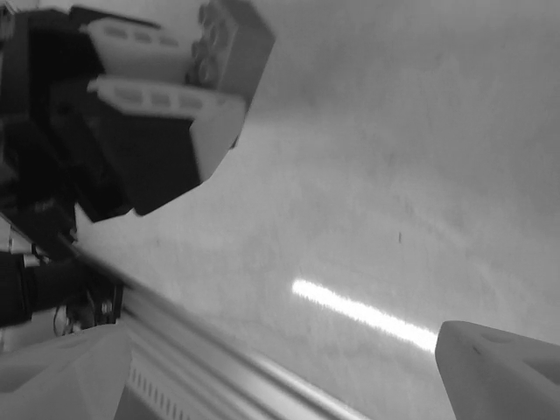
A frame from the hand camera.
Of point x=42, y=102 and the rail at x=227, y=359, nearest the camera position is point x=42, y=102.
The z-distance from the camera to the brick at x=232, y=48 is 14.1 cm.
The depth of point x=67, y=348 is 7.6 cm.
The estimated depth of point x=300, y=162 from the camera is 26.3 cm.
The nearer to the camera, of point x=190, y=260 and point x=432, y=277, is point x=432, y=277.
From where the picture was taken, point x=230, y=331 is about 30.8 cm away.
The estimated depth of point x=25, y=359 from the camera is 7.1 cm.
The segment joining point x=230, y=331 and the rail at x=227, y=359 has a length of 2.6 cm.
